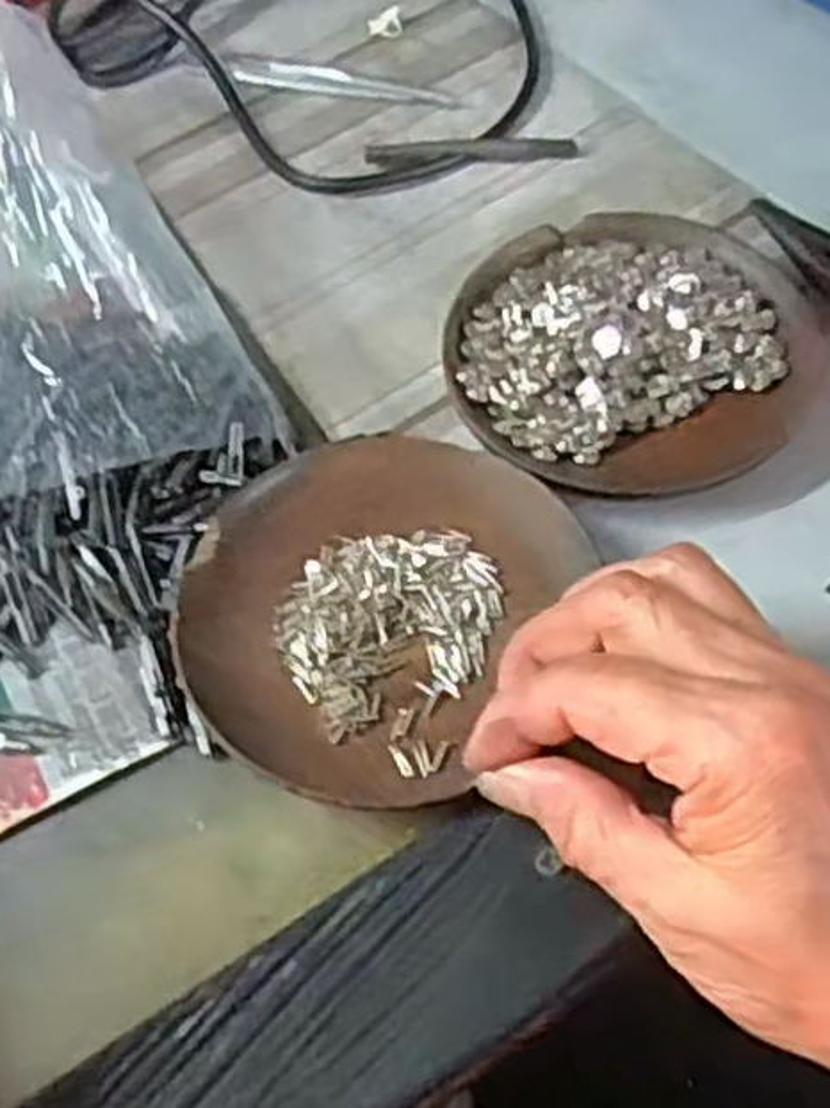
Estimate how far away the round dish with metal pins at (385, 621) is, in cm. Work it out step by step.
Edge pixels: (480, 452), (289, 790)
Real size ≈ 10.9 cm
Size in pixels = √((480 - 289)² + (790 - 452)²) = 388 px
Focal length ≈ 1160 px
Distance = focal length · real size / size in pixels = 1160 · 10.9 / 388 = 32.6 cm
